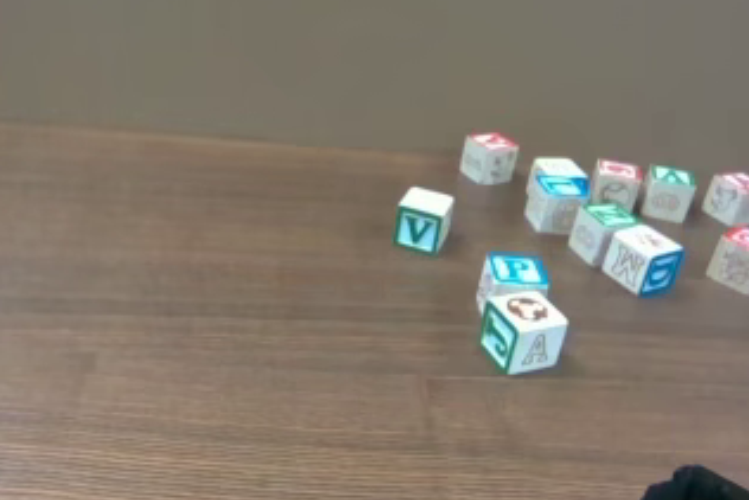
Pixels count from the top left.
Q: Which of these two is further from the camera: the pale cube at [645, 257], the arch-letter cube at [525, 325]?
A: The pale cube.
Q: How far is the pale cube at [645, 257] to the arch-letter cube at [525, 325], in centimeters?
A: 12.4 cm.
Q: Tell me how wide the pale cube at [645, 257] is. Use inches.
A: 1.7 in.
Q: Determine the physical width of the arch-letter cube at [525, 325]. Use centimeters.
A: 4.2 cm.
